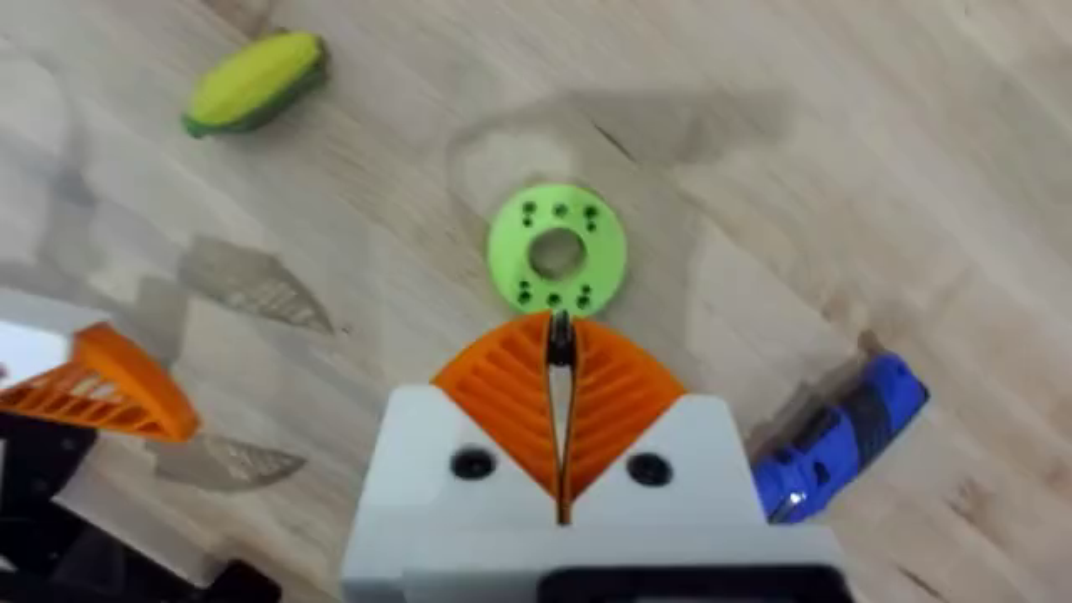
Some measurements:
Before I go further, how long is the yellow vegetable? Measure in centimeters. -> 9.3 centimeters
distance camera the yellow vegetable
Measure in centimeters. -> 33.7 centimeters
